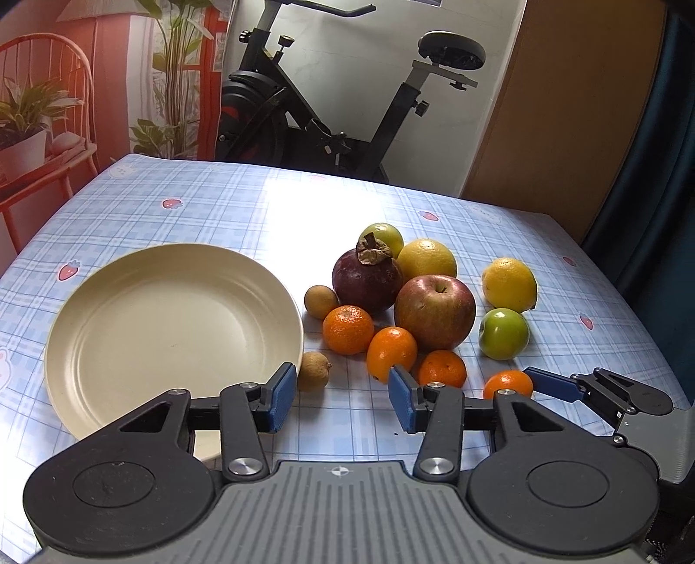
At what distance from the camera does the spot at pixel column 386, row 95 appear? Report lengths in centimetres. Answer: 111.4 centimetres.
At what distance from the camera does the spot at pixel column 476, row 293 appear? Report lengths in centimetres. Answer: 33.8 centimetres.
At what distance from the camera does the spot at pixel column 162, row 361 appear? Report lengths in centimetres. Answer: 20.5 centimetres.
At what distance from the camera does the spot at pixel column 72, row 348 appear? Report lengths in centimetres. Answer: 17.5 centimetres.
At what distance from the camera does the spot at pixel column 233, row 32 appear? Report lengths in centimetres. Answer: 99.3 centimetres.
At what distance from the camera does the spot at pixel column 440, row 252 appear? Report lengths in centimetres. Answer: 28.1 centimetres.
